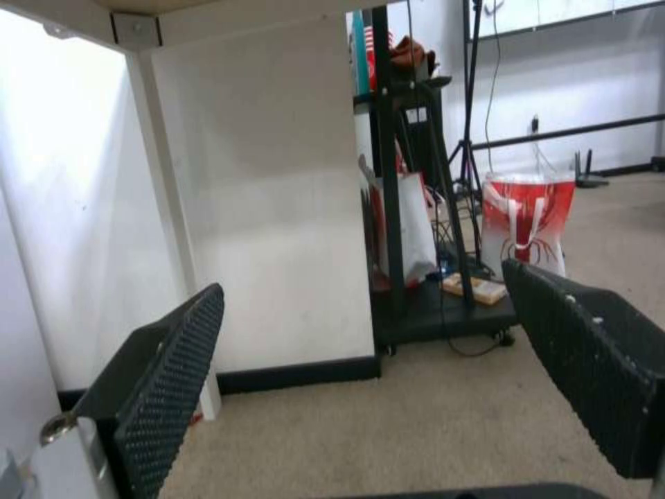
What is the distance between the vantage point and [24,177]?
2.893ft

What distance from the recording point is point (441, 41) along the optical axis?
103.75 inches

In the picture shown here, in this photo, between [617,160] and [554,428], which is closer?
[554,428]

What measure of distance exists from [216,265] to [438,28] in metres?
2.459

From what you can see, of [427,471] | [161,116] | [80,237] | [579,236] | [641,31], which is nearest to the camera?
[427,471]

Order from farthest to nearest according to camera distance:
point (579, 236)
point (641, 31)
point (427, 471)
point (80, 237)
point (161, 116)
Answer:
point (641, 31) > point (579, 236) > point (80, 237) > point (161, 116) > point (427, 471)

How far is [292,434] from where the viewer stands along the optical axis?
0.815 meters

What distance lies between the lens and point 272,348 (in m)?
0.949

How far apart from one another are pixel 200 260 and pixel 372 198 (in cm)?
56.4

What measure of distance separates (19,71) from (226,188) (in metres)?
0.555

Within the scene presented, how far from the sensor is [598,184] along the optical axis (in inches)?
102.27

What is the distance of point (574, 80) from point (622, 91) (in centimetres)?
38.5

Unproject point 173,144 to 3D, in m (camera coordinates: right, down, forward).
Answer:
(-0.404, -0.213, 0.847)

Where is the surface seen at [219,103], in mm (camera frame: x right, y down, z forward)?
(-278, -280, 818)

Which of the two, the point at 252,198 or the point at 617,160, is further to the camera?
the point at 617,160

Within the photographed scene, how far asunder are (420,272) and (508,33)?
198.3cm

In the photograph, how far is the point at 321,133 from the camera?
2.695 feet

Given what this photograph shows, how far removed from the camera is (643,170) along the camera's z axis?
275.6 cm

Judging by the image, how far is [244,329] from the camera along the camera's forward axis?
94.2 centimetres

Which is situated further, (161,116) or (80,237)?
(80,237)

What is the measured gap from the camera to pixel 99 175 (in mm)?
871

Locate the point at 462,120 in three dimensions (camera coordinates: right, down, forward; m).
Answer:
(1.049, -0.836, 2.744)

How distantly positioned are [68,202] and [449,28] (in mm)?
2650
